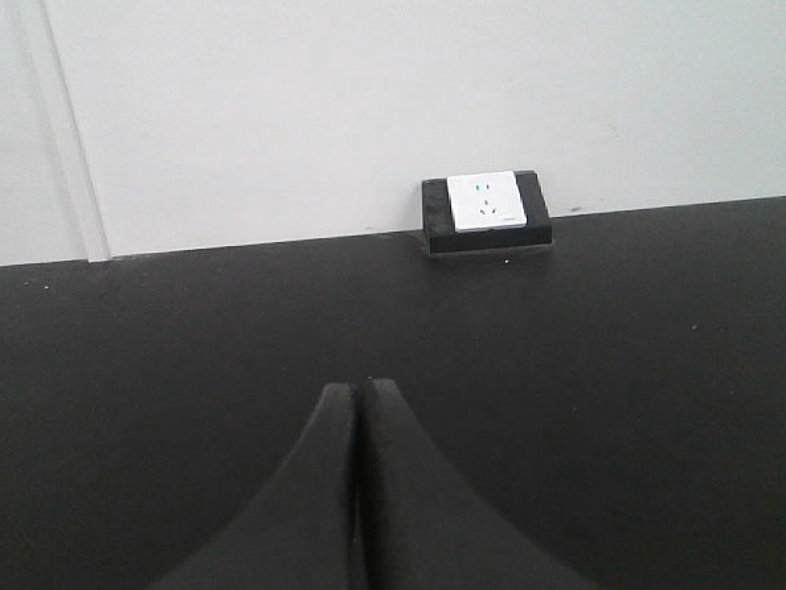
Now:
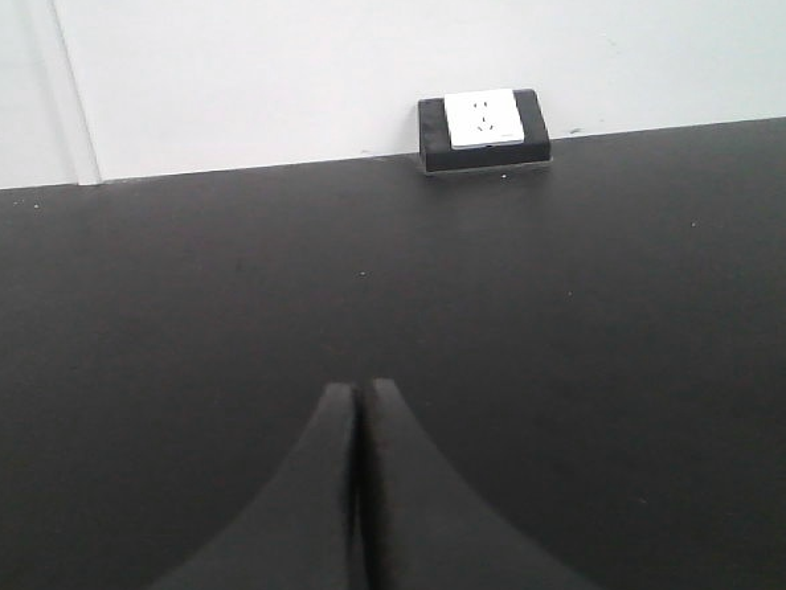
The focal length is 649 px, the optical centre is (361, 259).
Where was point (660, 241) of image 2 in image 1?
[662, 345]
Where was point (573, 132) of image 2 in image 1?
[574, 211]
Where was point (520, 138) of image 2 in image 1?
[522, 221]
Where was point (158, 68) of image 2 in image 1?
[168, 149]
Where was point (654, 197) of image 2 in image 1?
[655, 291]
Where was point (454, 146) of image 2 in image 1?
[457, 229]
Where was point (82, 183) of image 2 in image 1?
[91, 259]
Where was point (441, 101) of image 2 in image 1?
[444, 182]
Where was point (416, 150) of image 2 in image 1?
[419, 227]
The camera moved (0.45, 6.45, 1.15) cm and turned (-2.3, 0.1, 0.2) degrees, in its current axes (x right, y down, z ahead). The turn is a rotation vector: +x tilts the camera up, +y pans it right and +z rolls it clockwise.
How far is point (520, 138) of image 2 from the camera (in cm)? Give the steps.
In image 1: (522, 221)
Lens distortion: small
Corrected for the turn = (522, 221) rotated by (2.3, -0.1, -0.2) degrees = (521, 194)
Disparity in y = 194 - 138 = 56 px
Pixels from centre = 194 - 259 = -65 px
Depth = (focal length * move down - pixels from centre * move ahead) / disparity = (649 * 6.45 - (-65) * 1.15) / 56 = (4186.05 - (-74.75)) / 56 = 4260.8 / 56 = 76.1 cm
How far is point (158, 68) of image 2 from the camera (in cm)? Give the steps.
In image 1: (168, 149)
Lens distortion: small
Corrected for the turn = (168, 149) rotated by (2.3, -0.1, -0.2) degrees = (165, 123)
Disparity in y = 123 - 68 = 55 px
Pixels from centre = 123 - 259 = -136 px
Depth = (focal length * move down - pixels from centre * move ahead) / disparity = (649 * 6.45 - (-136) * 1.15) / 55 = (4186.05 - (-156.4)) / 55 = 4342.45 / 55 = 79.0 cm
